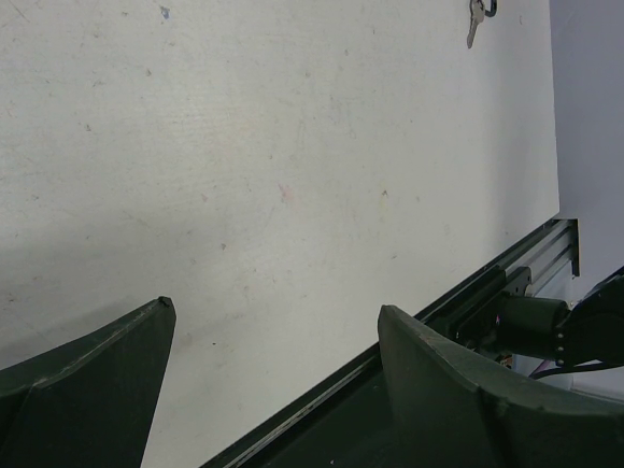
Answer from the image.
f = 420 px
Prompt: Tell me whether the small key is left or right of the end effector.
Response: Right.

Prompt: Compute the depth of the small key in camera coordinates. I need it in centimetres.
Response: 40.1 centimeters.

